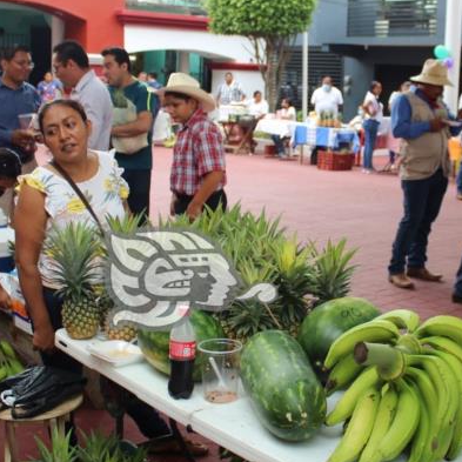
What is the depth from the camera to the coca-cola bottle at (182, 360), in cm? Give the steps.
Edge pixels: (186, 311), (185, 399)
Real size across the view ≈ 29.2 cm
Size in the image = √((186 − 185)² + (399 − 311)²) = 88 px
Focal length ≈ 780 px
Distance from the camera = focal length × real size / size in the image = 780 × 29.2 / 88 = 258.8 cm
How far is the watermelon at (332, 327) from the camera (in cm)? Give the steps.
Edge pixels: (308, 358), (371, 302)
Real size across the view ≈ 29.9 cm
Size in the image = √((371 − 308)² + (358 − 302)²) = 84 px
Distance from the camera = focal length × real size / size in the image = 780 × 29.9 / 84 = 277.6 cm
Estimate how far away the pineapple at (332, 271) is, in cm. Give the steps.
Edge pixels: (331, 239), (331, 300)
Real size across the view ≈ 23.7 cm
Size in the image = 300 − 239 = 61 px
Distance from the camera = focal length × real size / size in the image = 780 × 23.7 / 61 = 303.0 cm
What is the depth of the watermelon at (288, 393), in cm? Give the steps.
Edge pixels: (254, 334), (309, 439)
Real size across the view ≈ 35.1 cm
Size in the image = √((309 − 254)² + (439 − 334)²) = 119 px
Distance from the camera = focal length × real size / size in the image = 780 × 35.1 / 119 = 230.1 cm
